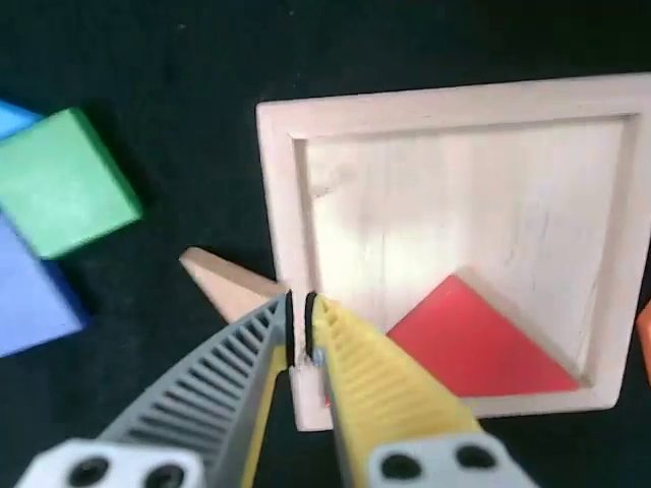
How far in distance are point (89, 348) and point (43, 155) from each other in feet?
0.240

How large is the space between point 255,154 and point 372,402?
8.7 cm

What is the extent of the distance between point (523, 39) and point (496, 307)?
8.8 centimetres

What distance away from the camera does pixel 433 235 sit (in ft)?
0.510

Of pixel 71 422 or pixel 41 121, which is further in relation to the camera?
pixel 71 422

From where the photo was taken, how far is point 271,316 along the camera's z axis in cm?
11.5

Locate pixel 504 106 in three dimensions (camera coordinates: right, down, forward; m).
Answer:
(0.056, -0.039, 0.137)

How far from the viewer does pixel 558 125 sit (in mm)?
142

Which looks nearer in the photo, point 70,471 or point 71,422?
point 70,471

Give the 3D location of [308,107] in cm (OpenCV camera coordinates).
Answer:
(-0.2, -3.9, 13.7)

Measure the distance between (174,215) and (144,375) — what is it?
0.066 meters

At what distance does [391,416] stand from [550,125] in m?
0.105

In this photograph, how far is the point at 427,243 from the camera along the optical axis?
157mm

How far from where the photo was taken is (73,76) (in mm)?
138

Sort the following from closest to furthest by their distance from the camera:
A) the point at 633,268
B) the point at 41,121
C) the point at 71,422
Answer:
the point at 41,121, the point at 633,268, the point at 71,422

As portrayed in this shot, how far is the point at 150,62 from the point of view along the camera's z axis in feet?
0.451

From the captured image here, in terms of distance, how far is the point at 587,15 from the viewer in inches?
5.26

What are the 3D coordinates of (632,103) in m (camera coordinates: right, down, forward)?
(0.094, -0.040, 0.136)

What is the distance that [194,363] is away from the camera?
0.321 feet

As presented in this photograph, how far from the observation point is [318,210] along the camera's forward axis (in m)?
0.151

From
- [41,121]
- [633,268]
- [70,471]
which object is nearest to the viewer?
[70,471]

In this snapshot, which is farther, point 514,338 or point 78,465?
point 514,338

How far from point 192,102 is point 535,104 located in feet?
0.335
